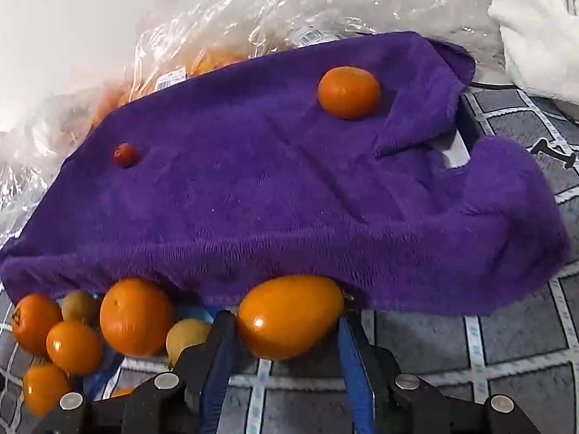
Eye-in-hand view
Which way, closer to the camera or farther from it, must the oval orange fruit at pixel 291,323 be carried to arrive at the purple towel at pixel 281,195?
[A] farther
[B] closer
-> A
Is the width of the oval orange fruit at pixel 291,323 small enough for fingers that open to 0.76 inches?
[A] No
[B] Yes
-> A
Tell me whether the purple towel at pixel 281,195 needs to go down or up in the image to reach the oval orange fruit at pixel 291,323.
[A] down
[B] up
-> A
